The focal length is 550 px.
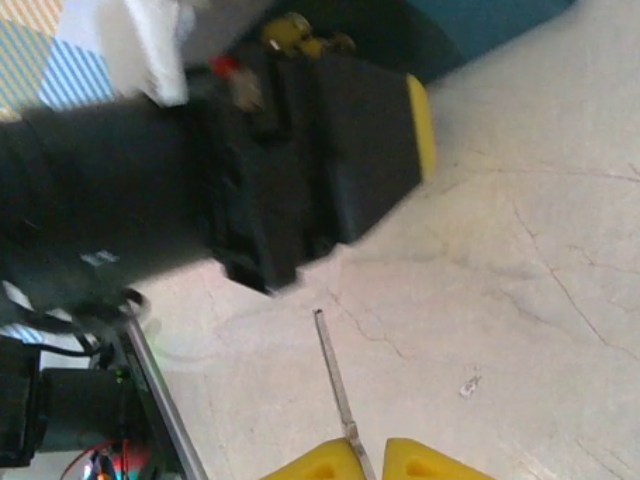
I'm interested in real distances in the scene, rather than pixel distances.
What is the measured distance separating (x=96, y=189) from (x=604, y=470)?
161 mm

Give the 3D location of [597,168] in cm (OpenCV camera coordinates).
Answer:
(9.0, -2.3, 17.4)

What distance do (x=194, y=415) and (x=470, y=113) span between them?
264 millimetres

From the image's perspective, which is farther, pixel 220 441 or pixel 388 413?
pixel 220 441

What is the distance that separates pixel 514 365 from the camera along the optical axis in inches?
7.28

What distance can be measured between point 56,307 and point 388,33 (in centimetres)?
13.7

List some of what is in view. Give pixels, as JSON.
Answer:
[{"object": "key", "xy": [338, 379]}]

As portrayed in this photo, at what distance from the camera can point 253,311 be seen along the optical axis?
33.0 centimetres

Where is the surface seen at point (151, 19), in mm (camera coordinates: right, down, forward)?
(-44, -58, 152)

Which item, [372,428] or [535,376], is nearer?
[535,376]

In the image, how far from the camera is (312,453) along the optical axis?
0.084 meters

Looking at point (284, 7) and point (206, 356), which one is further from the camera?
point (206, 356)

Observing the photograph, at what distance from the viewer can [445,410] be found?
0.205 metres

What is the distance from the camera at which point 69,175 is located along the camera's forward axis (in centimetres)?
13.7

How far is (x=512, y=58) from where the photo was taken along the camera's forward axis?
21.0cm

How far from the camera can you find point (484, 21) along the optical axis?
183 millimetres

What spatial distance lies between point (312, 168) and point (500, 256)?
7.9 cm

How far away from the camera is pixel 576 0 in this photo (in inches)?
7.55
